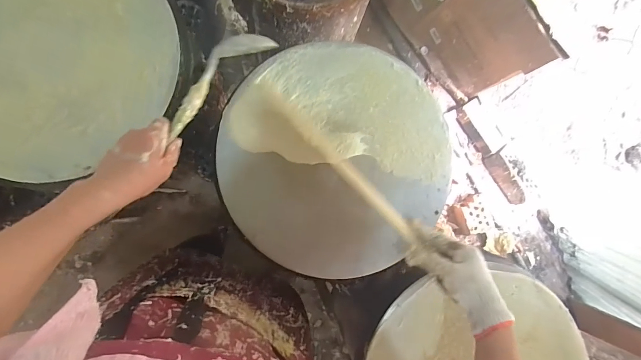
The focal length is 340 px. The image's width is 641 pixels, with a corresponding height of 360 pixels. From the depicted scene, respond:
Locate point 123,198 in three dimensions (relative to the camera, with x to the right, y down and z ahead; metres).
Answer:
(-0.223, 0.021, 0.389)

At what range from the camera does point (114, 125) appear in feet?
1.747

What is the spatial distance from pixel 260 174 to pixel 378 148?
0.200 m

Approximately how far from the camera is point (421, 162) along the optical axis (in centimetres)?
58.9

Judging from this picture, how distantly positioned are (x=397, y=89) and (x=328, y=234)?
0.895 ft

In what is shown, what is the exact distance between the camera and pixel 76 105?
0.527m

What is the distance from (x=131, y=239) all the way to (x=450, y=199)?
1291 millimetres

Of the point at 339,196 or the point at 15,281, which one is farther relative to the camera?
the point at 339,196

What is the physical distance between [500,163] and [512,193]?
14.4 centimetres

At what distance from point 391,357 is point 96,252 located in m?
1.182

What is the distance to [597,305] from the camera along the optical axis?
1368 millimetres

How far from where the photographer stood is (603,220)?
1.232 meters

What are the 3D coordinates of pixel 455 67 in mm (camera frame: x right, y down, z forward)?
(599, -502, 1523)

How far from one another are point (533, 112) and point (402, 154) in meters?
1.534

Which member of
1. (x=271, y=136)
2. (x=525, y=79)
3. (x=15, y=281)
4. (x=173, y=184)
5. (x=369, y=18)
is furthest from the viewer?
(x=525, y=79)

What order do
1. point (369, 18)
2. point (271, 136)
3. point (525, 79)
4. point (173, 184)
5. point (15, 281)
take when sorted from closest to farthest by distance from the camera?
1. point (15, 281)
2. point (271, 136)
3. point (173, 184)
4. point (369, 18)
5. point (525, 79)

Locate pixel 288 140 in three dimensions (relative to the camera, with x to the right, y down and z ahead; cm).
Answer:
(-5.0, -6.3, 54.0)

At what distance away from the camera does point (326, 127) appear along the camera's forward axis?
56.2 centimetres

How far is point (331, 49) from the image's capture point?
1.930 feet

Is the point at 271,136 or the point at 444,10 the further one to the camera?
the point at 444,10

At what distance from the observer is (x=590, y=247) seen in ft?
4.236

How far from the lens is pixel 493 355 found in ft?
1.364

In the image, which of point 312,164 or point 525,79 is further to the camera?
point 525,79
